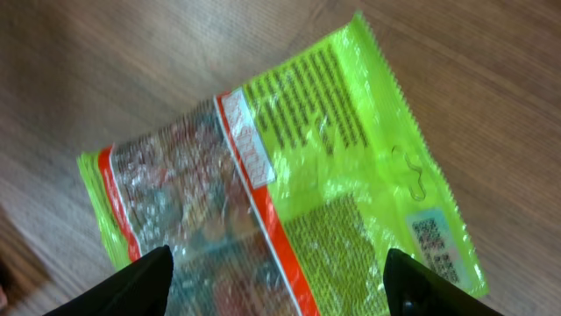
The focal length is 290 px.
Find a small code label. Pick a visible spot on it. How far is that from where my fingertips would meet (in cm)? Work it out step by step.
Where the fingertips would meet: at (277, 261), depth ≈ 9.5 cm
Small code label: at (429, 229), depth ≈ 14.4 cm
Forward = object depth − fingertip depth = 14.4 − 9.5 = 4.9 cm
Right of the fingertips ≈ 7.8 cm
Down from the fingertips ≈ 0.2 cm
Distance = √(forward² + right² + down²) = √(4.9² + 7.8² + 0.2²) = 9.2 cm
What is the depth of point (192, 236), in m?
0.158
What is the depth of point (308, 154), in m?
0.152
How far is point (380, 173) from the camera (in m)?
0.149
